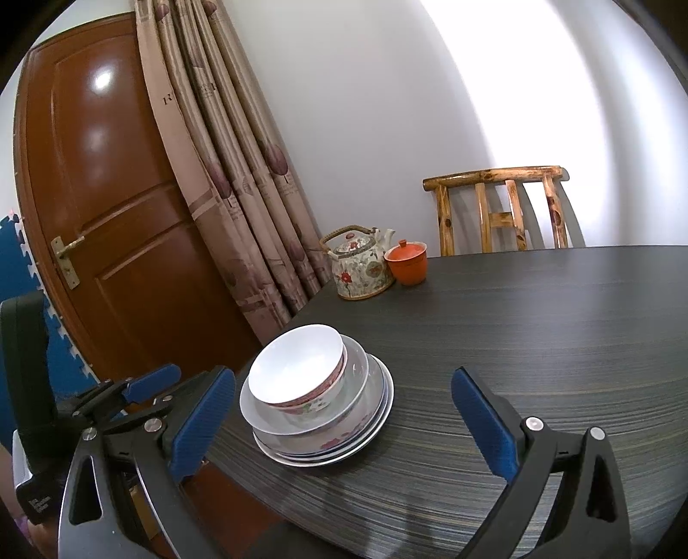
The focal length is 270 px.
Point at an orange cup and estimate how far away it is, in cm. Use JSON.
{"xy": [407, 259], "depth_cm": 48.8}
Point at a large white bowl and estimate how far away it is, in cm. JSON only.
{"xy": [290, 369], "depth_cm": 27.5}
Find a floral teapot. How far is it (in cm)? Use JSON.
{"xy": [361, 272], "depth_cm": 53.2}
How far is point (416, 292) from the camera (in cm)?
50.6
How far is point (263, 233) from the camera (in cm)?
88.1
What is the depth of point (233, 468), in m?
0.265
